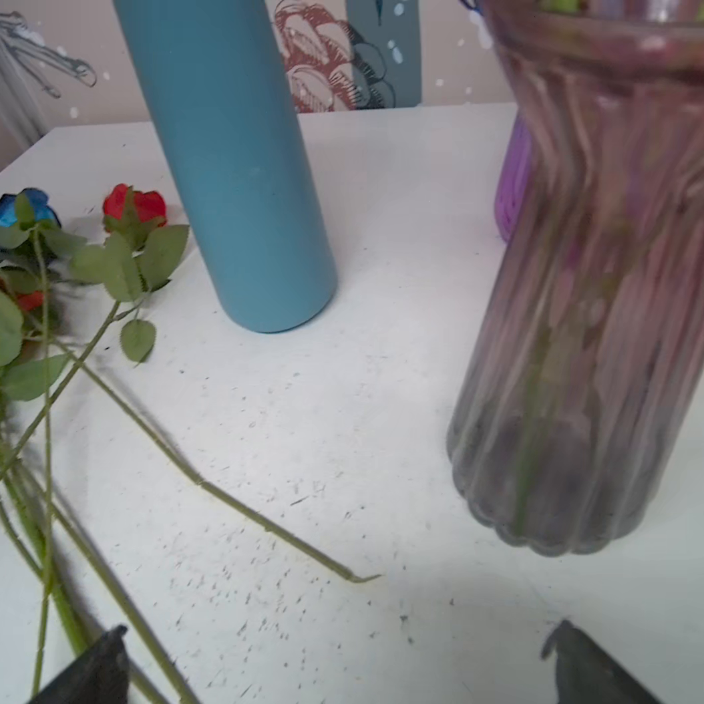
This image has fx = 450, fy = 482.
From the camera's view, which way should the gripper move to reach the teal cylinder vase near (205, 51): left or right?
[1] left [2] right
[1] left
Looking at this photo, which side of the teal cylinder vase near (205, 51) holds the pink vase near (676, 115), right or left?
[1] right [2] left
[1] right
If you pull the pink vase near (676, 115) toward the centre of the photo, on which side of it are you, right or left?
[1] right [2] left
[2] left
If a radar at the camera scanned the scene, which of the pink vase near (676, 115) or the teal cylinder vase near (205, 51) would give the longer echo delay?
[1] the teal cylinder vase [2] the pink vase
[1] the teal cylinder vase
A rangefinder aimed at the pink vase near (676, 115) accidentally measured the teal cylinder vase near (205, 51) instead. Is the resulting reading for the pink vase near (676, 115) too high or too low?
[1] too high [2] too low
[1] too high
